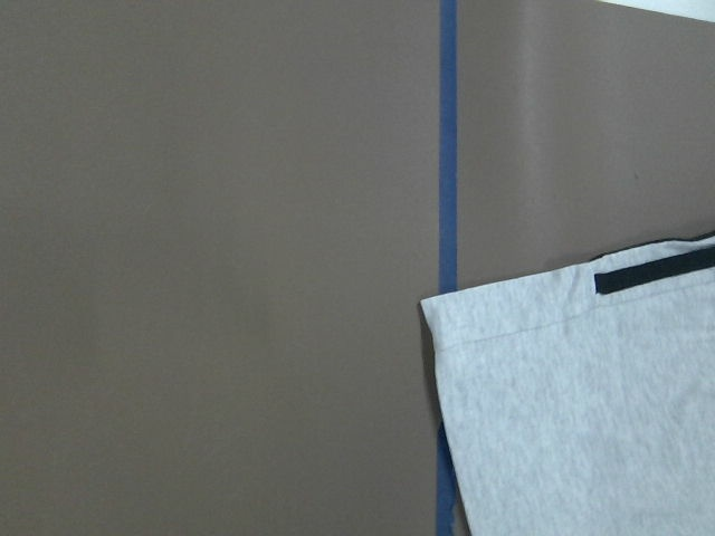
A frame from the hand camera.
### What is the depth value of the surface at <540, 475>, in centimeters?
about 27.0 cm

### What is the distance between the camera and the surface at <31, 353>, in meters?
about 0.233 m

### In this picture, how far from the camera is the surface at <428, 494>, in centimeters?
about 25.7 cm

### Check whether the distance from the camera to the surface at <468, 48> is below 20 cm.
no

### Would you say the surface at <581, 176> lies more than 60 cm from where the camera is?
no

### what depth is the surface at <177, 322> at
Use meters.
about 0.248 m

